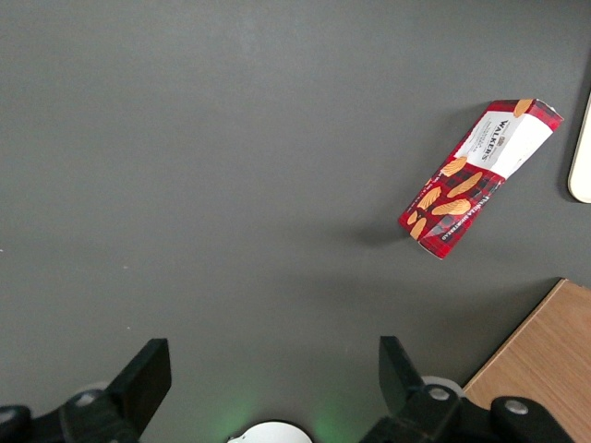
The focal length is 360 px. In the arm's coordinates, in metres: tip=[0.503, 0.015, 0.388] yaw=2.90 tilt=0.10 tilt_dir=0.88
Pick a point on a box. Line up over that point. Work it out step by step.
Box: at (510, 131)
Going straight down, the gripper lands at: (299, 196)
Error right in the image ≈ 0.250 m
Error up in the image ≈ 0.092 m
Image right, in the arm's axes = (cos(yaw), sin(yaw)) = (cos(2.90), sin(2.90)) = (-0.971, 0.239)
Image up, in the arm's axes = (-sin(yaw), cos(yaw)) = (-0.239, -0.971)
Move = error right · image right + error up · image up = 0.250 · (-0.971, 0.239) + 0.092 · (-0.239, -0.971) = (-0.265, -0.030) m
New position = tip + move = (0.503, 0.015) + (-0.265, -0.030) = (0.238, -0.015) m
Distance to move = √((-0.265)² + (-0.030)²) = 0.267 m
Lined up to begin with (within 0.02 m)? 0.267 ≥ 0.02, so no
